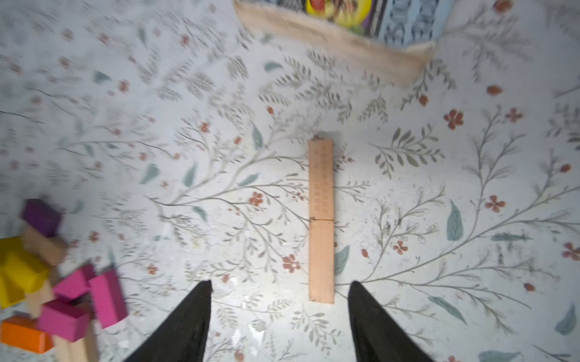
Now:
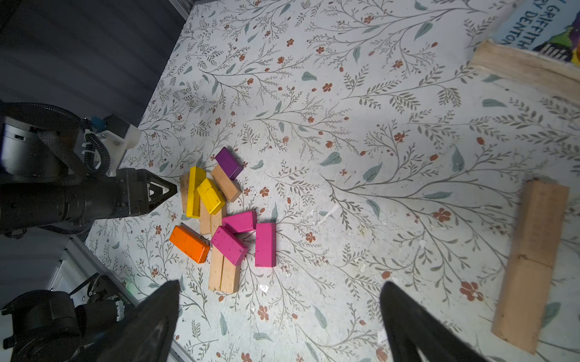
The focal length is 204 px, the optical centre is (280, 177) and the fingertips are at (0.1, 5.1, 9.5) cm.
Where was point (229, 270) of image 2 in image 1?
[76, 346]
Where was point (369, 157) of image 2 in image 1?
[184, 159]
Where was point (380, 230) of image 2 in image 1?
[211, 235]
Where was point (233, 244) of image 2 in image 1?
[63, 319]
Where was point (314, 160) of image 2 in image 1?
[133, 180]
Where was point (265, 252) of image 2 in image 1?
[108, 308]
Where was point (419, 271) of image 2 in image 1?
[250, 262]
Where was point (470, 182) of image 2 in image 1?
[270, 157]
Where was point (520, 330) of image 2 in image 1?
[321, 286]
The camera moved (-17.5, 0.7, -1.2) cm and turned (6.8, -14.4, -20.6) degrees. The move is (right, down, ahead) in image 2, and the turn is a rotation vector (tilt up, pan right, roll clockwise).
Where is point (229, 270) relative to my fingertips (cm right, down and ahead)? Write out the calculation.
Match in image 1: (76, 346)
Lens distortion: small
With the camera's turn undone = (76, 346) rotated by (-6.8, 14.4, 20.6) degrees = (108, 281)
Parallax in x = 108 - 229 = -121 px
Pixels from centre = 108 - 280 = -172 px
Depth = (focal length × move right - pixels from centre × move ahead) / parallax = (204 × (-17.5) - (-172) × (-1.2)) / (-121) = (-3570 - 206.4) / (-121) = -3776.4 / (-121) = 31.2 cm
Right of the camera ≈ -7.8 cm
Down from the camera ≈ 13.3 cm
Offset = (right, down, depth) - fingertips = (-7.8, 13.3, 31.2) - (0.1, 5.1, 9.5) = (-7.9, 8.2, 21.7) cm
Would the fingertips close on that exact spot? no
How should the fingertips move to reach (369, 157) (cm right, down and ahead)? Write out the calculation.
Match in image 1: (184, 159)
Lens distortion: small
With the camera's turn undone = (184, 159) rotated by (-6.8, 14.4, 20.6) degrees = (248, 162)
Parallax in x = 248 - 369 = -121 px
Pixels from centre = 248 - 280 = -32 px
Depth = (focal length × move right - pixels from centre × move ahead) / parallax = (204 × (-17.5) - (-32) × (-1.2)) / (-121) = (-3570 - 38.4) / (-121) = -3608.4 / (-121) = 29.8 cm
Right of the camera ≈ 13.0 cm
Down from the camera ≈ -2.7 cm
Offset = (right, down, depth) - fingertips = (13.0, -2.7, 29.8) - (0.1, 5.1, 9.5) = (12.9, -7.8, 20.3) cm
Would the fingertips close on that exact spot? no
